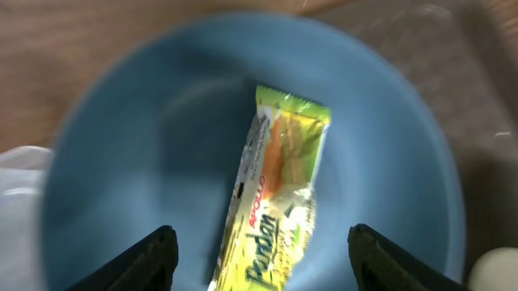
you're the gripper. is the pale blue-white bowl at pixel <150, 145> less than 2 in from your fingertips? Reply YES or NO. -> NO.
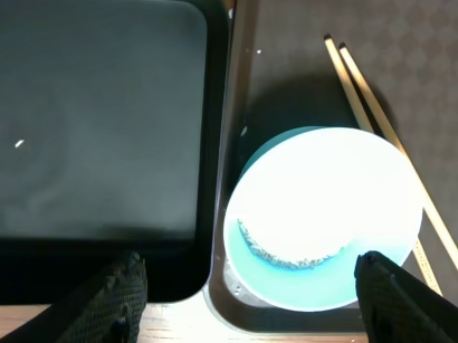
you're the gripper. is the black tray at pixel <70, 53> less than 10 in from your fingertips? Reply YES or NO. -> YES.
